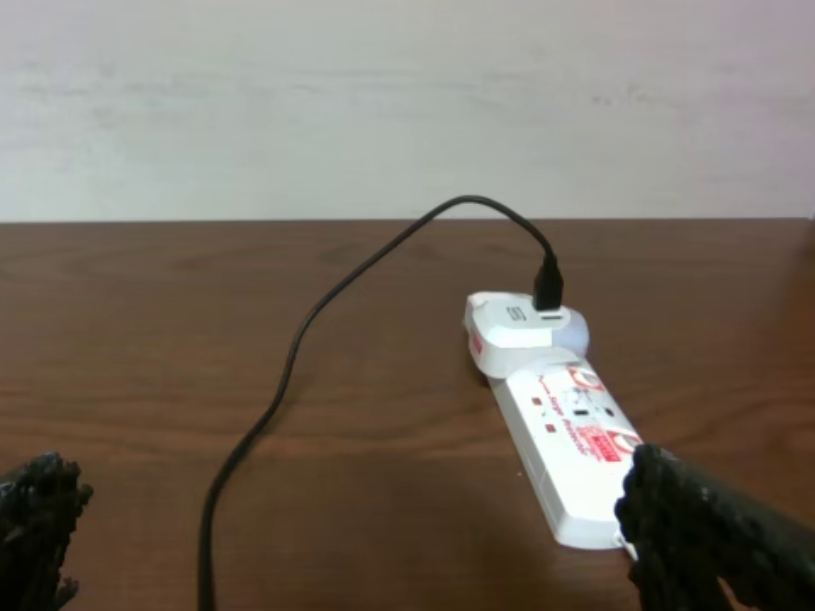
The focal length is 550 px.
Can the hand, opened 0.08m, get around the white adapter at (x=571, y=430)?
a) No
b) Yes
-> b) Yes
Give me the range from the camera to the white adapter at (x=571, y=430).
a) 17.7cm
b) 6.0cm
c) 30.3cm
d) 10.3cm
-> c) 30.3cm
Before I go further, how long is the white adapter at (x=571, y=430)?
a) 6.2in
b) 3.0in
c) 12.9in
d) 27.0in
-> a) 6.2in
